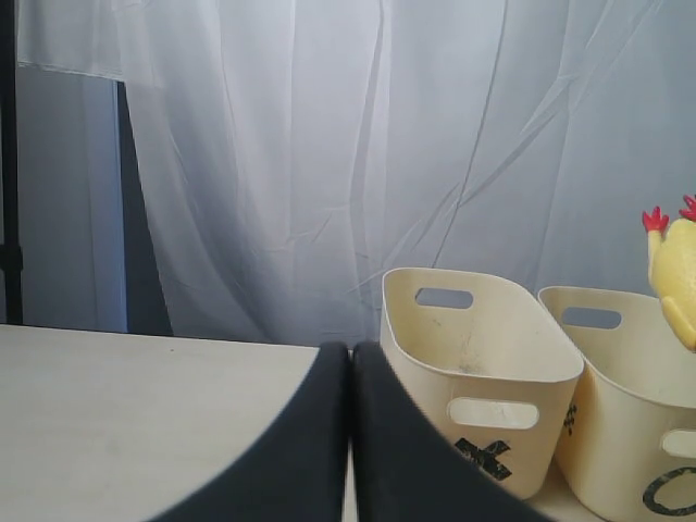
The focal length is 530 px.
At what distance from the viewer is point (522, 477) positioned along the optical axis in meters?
0.50

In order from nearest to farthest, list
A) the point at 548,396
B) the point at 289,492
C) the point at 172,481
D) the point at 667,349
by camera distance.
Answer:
the point at 289,492 → the point at 548,396 → the point at 172,481 → the point at 667,349

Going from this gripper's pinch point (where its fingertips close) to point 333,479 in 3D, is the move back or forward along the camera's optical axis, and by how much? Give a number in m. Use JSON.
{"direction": "back", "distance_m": 0.051}

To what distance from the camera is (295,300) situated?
91.9 centimetres

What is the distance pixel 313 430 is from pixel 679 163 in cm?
86.8

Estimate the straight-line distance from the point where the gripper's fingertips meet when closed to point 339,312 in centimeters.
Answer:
79.9

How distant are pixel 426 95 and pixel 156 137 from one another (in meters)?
0.45

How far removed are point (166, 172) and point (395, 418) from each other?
0.90m

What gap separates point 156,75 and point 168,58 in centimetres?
3.8

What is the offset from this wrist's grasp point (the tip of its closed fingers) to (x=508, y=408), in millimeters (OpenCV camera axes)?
(152, 131, 392)

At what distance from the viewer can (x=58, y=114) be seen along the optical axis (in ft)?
3.09

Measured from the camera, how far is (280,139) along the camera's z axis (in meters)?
0.82

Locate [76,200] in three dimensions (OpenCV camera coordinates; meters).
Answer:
(-0.508, -0.068, 1.016)

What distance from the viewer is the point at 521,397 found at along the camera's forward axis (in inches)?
18.34

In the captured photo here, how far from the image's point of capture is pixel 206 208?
36.04 inches

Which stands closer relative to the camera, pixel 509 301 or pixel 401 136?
pixel 509 301

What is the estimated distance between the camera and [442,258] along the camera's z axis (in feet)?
2.81

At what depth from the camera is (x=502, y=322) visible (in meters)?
0.67

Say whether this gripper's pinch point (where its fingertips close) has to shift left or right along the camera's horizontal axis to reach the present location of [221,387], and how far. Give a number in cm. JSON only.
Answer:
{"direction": "left", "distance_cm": 15.2}

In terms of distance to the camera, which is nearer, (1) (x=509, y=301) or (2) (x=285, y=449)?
(2) (x=285, y=449)

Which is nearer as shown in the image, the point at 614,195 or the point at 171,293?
the point at 614,195

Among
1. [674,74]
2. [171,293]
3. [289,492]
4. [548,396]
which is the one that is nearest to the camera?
[289,492]

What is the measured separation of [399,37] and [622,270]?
50.0cm

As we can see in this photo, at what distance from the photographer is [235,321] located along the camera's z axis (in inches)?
40.44

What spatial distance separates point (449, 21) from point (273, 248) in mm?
436

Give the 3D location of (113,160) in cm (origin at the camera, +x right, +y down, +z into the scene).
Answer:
(-42.0, -13.7, 97.2)

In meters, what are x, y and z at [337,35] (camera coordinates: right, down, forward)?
(-0.013, -0.282, 0.752)
